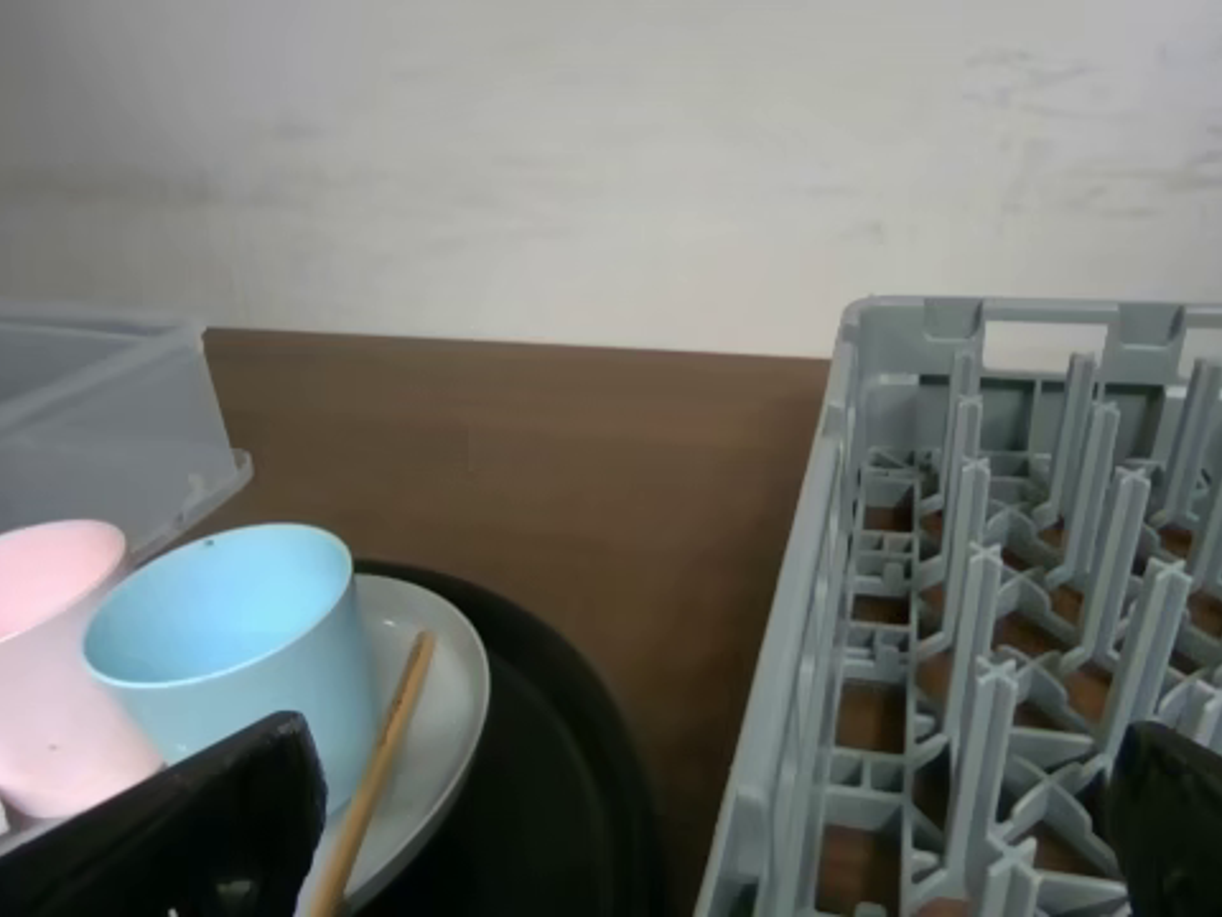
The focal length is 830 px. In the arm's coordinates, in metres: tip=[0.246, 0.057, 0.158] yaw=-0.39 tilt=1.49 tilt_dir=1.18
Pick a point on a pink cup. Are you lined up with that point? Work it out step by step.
Pink cup: pixel (8, 701)
Spot straight below the gripper: below the image
Offset right in the image ≈ -0.219 m
Offset up in the image ≈ 0.114 m
Image right, in the arm's axes = (cos(yaw), sin(yaw)) = (cos(-0.39), sin(-0.39)) = (0.925, -0.380)
Image up, in the arm's axes = (-sin(yaw), cos(yaw)) = (0.380, 0.925)
Move = offset right × image right + offset up × image up = -0.219 × (0.925, -0.380) + 0.114 × (0.380, 0.925) = (-0.159, 0.189) m
Target = tip + move = (0.246, 0.057) + (-0.159, 0.189) = (0.087, 0.246) m
Length of the move = √((-0.159)² + 0.189²) = 0.247 m
Lined up (within 0.02 m)? 0.247 ≥ 0.02, so no
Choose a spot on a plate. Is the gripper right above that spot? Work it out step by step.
Plate: pixel (403, 610)
Spot straight below the gripper: below the image
Offset right in the image ≈ -0.144 m
Offset up in the image ≈ 0.216 m
Image right, in the arm's axes = (cos(yaw), sin(yaw)) = (cos(-0.39), sin(-0.39)) = (0.925, -0.380)
Image up, in the arm's axes = (-sin(yaw), cos(yaw)) = (0.380, 0.925)
Move = offset right × image right + offset up × image up = -0.144 × (0.925, -0.380) + 0.216 × (0.380, 0.925) = (-0.051, 0.255) m
Target = tip + move = (0.246, 0.057) + (-0.051, 0.255) = (0.195, 0.312) m
Length of the move = √((-0.051)² + 0.255²) = 0.260 m
Lined up (within 0.02 m)? 0.260 ≥ 0.02, so no
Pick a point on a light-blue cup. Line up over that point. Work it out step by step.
Light-blue cup: pixel (222, 638)
Spot straight below the gripper: below the image
Offset right in the image ≈ -0.173 m
Offset up in the image ≈ 0.147 m
Image right, in the arm's axes = (cos(yaw), sin(yaw)) = (cos(-0.39), sin(-0.39)) = (0.925, -0.380)
Image up, in the arm's axes = (-sin(yaw), cos(yaw)) = (0.380, 0.925)
Move = offset right × image right + offset up × image up = -0.173 × (0.925, -0.380) + 0.147 × (0.380, 0.925) = (-0.104, 0.202) m
Target = tip + move = (0.246, 0.057) + (-0.104, 0.202) = (0.142, 0.259) m
Length of the move = √((-0.104)² + 0.202²) = 0.227 m
Lined up before moving (within 0.02 m)? 0.227 ≥ 0.02, so no
